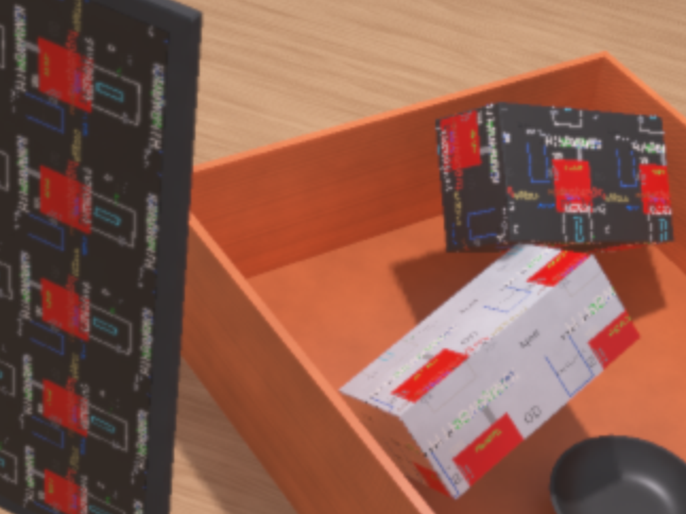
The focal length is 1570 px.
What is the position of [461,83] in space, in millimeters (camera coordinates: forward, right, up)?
(1392, 106, 155)

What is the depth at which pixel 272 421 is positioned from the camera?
0.998 metres

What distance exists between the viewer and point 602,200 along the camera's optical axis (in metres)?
1.101

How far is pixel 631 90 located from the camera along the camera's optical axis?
1215 mm

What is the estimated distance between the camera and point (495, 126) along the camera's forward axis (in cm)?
105.0

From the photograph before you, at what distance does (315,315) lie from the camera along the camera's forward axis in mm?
1141

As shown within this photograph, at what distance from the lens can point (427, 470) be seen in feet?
3.147

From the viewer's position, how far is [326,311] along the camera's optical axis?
1146 millimetres

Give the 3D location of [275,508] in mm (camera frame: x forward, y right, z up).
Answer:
(1007, -43, -161)

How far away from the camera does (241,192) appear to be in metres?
1.100

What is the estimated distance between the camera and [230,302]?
1002 millimetres
